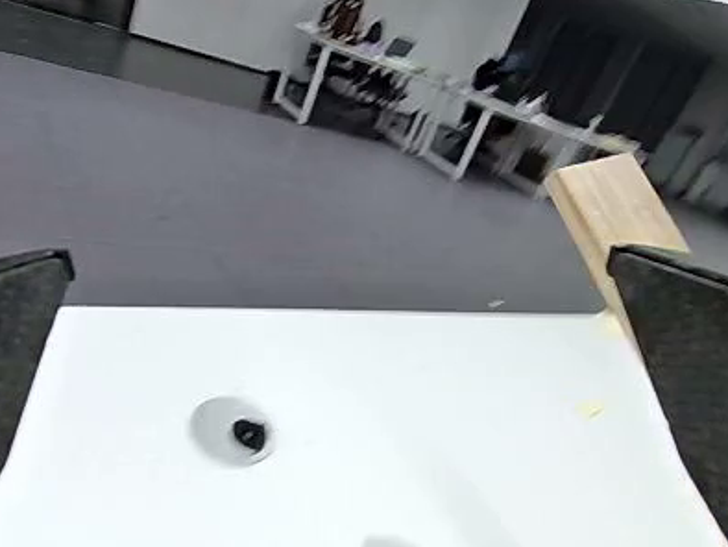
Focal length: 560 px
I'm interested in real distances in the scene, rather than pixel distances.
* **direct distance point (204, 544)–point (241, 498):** 4 centimetres
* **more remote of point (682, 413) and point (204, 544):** point (204, 544)
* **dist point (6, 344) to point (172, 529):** 28 centimetres
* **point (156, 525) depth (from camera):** 32 centimetres
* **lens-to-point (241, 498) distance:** 37 centimetres
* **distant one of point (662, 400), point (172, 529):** point (172, 529)
